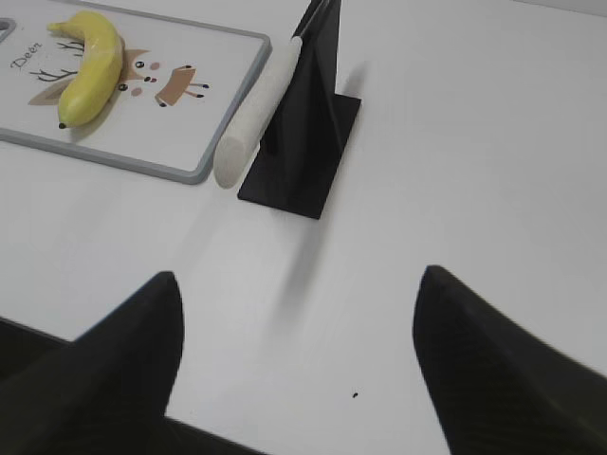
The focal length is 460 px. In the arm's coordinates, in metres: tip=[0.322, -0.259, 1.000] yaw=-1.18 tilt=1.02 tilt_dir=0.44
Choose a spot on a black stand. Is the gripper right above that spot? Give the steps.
Black stand: at (299, 161)
Where the gripper would land: (321, 439)
Gap right in the image ≈ -0.011 m
Gap up in the image ≈ 0.214 m
Image right, in the arm's axes = (cos(yaw), sin(yaw)) = (cos(-1.18), sin(-1.18)) = (0.381, -0.925)
Image up, in the arm's axes = (-sin(yaw), cos(yaw)) = (0.925, 0.381)
Move = gap right × image right + gap up × image up = -0.011 × (0.381, -0.925) + 0.214 × (0.925, 0.381) = (0.194, 0.092) m
Target = tip + move = (0.322, -0.259) + (0.194, 0.092) = (0.516, -0.167) m
Length of the move = √(0.194² + 0.092²) = 0.215 m
Lined up (within 0.02 m)? 0.215 ≥ 0.02, so no
